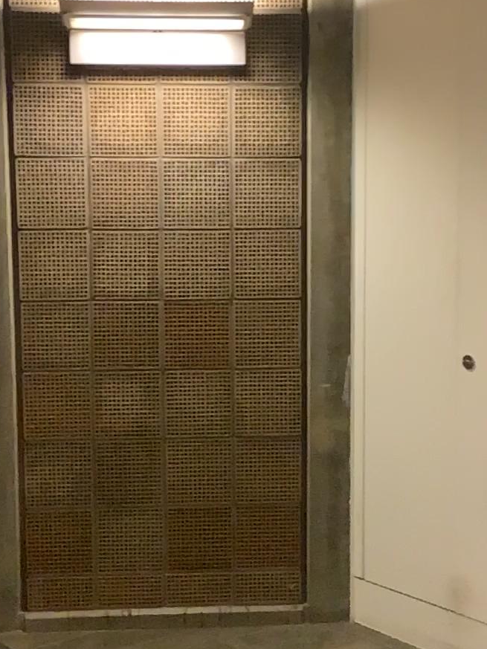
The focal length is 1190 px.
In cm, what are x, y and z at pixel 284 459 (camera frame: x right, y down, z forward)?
(15, 49, 431)

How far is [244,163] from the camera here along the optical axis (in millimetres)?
4195

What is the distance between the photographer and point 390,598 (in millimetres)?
4183

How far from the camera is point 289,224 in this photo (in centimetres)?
423

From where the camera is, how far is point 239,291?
13.9ft

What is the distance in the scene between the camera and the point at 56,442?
425 cm

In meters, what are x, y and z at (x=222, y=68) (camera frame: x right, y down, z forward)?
(-0.07, -0.89, 4.13)

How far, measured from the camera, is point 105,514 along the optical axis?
4.29 metres

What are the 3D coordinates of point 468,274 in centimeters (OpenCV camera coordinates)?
(73, -16, 383)

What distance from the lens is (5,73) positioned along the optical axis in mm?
4099

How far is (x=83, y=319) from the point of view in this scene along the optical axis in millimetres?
4206

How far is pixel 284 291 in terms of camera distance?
4250 mm
